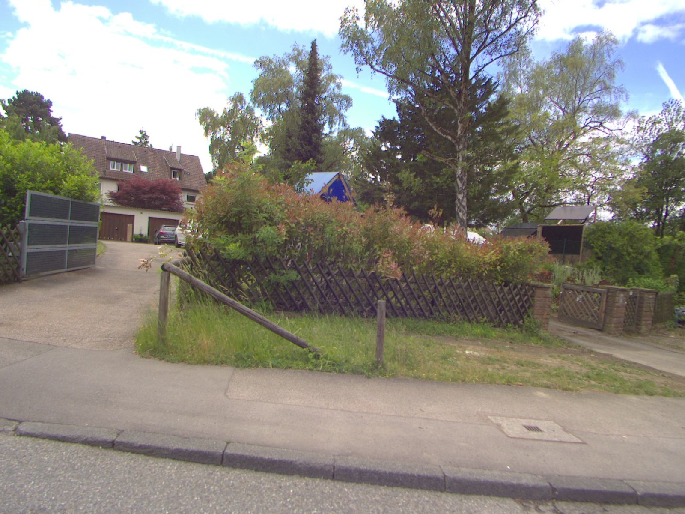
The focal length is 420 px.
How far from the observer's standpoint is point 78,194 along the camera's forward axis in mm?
10474

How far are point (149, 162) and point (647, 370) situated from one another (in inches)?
2099

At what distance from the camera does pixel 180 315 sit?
227 inches

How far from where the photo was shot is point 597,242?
56.4ft

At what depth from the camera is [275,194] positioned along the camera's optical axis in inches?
297

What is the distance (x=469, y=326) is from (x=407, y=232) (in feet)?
7.77

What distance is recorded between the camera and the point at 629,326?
11.9 m

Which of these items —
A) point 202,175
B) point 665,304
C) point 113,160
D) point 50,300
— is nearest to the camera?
point 50,300

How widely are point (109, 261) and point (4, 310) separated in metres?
7.82

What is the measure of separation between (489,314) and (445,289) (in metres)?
1.51

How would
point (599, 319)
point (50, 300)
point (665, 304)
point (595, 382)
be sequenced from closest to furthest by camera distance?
point (595, 382) → point (50, 300) → point (599, 319) → point (665, 304)

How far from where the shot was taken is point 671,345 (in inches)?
426

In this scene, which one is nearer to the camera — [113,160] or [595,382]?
[595,382]

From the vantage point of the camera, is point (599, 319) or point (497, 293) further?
point (599, 319)

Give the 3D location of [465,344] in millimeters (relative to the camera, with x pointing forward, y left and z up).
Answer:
(7738, -2259, -1541)

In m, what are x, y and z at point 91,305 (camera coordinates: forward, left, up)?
(7.03, 4.22, -0.78)

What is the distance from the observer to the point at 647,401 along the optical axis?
5386 millimetres

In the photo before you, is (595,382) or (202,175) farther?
(202,175)

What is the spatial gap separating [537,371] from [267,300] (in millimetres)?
4520

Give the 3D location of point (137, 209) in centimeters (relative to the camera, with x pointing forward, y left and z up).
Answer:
(4244, 2071, 463)

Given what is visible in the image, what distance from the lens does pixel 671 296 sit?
13820 millimetres

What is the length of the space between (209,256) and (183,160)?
50882mm

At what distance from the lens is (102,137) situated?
5076 cm
